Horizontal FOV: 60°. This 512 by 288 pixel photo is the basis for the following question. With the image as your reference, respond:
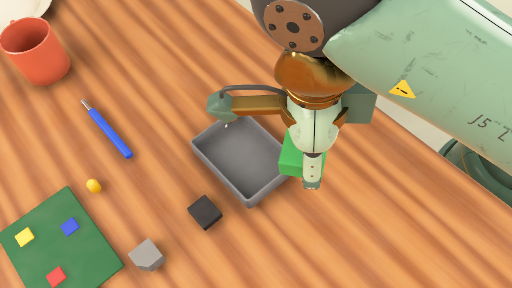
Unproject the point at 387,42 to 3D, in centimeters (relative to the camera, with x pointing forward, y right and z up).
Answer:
(17.9, 5.3, 4.1)

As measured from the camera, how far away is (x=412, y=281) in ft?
1.907

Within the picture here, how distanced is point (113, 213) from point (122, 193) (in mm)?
34

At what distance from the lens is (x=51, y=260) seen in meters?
0.628

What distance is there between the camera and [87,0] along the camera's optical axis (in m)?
0.924

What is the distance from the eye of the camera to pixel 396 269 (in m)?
0.591

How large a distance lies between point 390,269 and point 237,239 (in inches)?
8.28

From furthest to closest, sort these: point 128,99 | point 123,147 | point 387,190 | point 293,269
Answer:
point 128,99, point 123,147, point 387,190, point 293,269

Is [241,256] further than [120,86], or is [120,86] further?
[120,86]

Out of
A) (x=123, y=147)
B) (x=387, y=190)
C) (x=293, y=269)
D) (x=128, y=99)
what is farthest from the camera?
(x=128, y=99)

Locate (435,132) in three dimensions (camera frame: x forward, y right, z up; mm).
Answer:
(1643, 661, 42)

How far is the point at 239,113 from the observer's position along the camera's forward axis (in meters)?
0.281

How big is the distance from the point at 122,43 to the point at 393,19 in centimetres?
75.5

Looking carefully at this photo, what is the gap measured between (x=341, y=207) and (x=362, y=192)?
0.130 feet

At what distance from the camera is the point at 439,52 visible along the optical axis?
0.585 feet

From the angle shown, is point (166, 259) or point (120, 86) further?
point (120, 86)

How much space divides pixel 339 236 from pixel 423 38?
18.79 inches

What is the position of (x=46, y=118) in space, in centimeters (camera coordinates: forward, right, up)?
(76.9, -36.1, 4.4)

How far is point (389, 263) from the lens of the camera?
59.6 cm

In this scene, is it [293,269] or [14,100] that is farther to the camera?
[14,100]

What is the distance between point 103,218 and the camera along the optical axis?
0.662 meters

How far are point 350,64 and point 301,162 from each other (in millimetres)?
164

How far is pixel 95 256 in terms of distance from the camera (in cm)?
62.6
